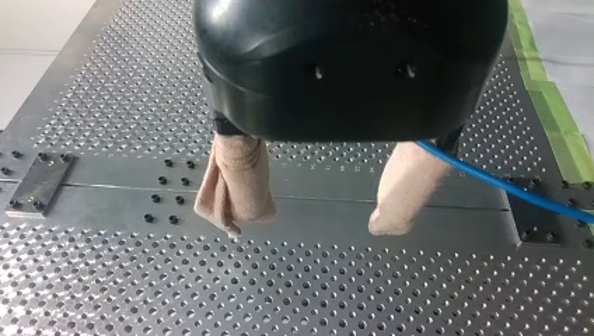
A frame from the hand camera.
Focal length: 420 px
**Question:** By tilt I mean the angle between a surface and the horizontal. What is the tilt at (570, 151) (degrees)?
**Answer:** 6

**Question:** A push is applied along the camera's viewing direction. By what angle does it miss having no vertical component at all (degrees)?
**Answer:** 49

